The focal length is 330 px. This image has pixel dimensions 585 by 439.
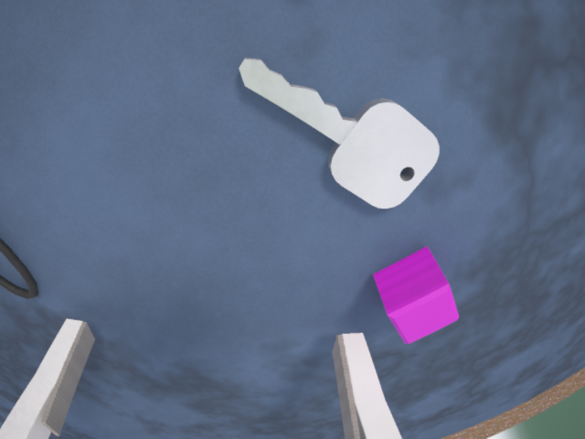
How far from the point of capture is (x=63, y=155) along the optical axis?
71 millimetres

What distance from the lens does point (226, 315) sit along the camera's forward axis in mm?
108

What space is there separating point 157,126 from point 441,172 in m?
0.073

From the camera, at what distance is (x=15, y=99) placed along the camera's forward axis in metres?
0.060

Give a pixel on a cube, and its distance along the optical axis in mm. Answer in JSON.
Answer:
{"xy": [416, 295], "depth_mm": 86}

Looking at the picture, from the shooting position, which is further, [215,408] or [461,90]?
[215,408]

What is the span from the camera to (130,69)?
2.45 inches

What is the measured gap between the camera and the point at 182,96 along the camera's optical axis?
0.222 ft

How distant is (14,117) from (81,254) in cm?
4.7

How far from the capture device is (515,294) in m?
0.119

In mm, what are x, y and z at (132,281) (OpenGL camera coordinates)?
(-51, -20, -97)

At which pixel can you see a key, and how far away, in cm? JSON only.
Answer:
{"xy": [357, 139], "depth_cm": 7.3}

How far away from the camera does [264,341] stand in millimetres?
118

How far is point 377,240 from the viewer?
9.5 cm

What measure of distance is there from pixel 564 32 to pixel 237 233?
11.1cm

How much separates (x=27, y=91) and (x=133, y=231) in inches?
1.93

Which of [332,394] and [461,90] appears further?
[332,394]

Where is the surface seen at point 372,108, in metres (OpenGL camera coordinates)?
(0.018, 0.024, -0.069)

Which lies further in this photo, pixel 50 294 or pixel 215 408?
pixel 215 408
